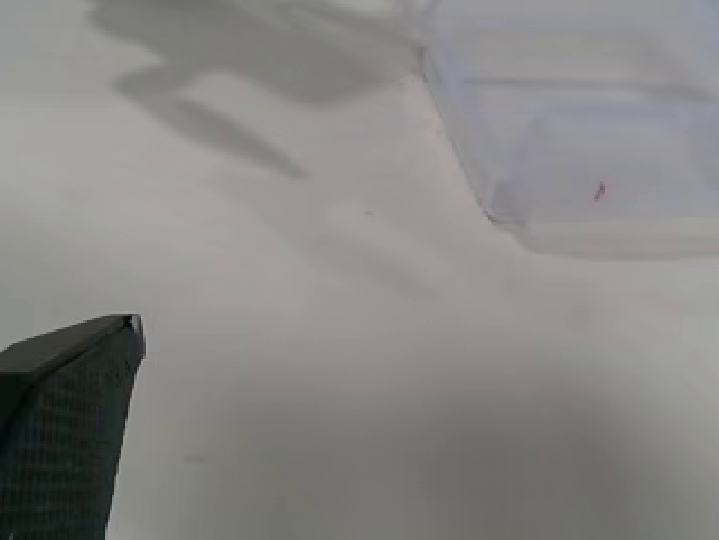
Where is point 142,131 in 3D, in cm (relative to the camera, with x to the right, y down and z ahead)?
(-7.3, -4.7, 29.9)

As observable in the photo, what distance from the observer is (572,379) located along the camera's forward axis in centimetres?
24.4

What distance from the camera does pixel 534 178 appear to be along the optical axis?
288 millimetres

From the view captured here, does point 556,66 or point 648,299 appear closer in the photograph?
point 648,299

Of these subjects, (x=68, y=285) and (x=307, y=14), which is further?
(x=307, y=14)

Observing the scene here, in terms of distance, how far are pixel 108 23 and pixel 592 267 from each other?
0.678 feet

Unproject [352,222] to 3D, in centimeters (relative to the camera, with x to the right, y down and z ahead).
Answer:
(-0.2, -1.5, 28.0)

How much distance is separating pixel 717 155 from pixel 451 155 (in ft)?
0.296

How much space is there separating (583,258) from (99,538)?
21.7 cm

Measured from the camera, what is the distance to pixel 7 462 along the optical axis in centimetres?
6.8

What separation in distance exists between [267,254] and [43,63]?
124mm

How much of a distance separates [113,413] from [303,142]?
0.720 ft

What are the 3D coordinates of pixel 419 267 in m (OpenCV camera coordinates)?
(0.018, -0.001, 0.269)

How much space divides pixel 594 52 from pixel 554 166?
118 mm

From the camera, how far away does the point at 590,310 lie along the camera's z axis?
0.266 m

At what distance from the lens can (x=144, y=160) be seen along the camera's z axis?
0.950ft

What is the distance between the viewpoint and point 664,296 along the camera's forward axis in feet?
0.900

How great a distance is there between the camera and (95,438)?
0.089 metres

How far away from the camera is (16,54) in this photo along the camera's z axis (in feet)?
1.056

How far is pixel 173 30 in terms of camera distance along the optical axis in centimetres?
34.9

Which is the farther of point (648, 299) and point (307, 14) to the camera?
point (307, 14)
